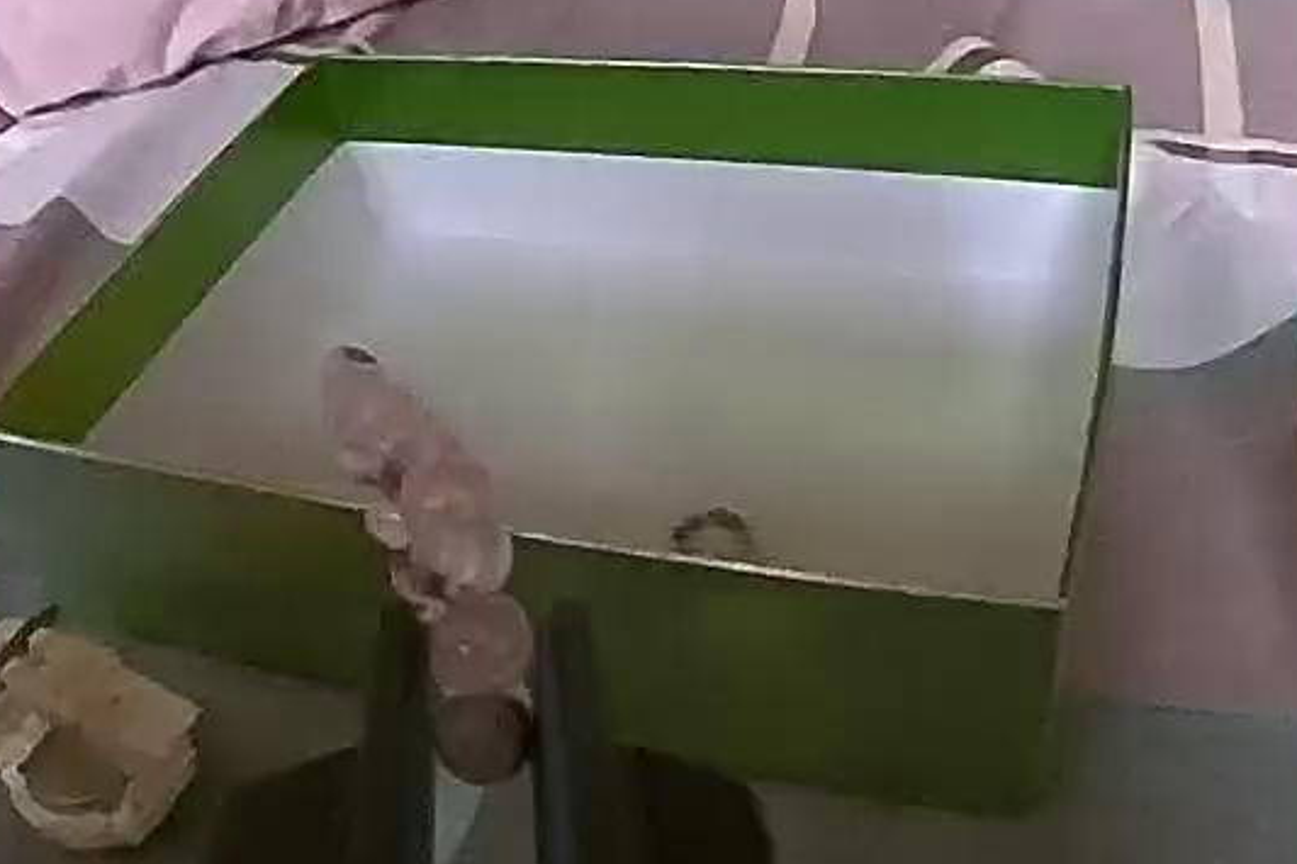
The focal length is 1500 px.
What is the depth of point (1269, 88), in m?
0.519
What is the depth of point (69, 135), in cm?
65.7
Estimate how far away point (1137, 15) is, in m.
0.582
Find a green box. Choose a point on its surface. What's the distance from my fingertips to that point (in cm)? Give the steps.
Where the fingertips would meet: pixel (504, 680), depth ≈ 12.9 cm
Green box: pixel (818, 303), depth ≈ 46.3 cm
Ahead = object depth - fingertip depth = 46.3 - 12.9 = 33.4 cm
Right of the fingertips ≈ 10.1 cm
Down from the fingertips ≈ -2.5 cm
Straight-line distance = √(ahead² + right² + down²) = √(33.4² + 10.1² + (-2.5)²) = 35.0 cm
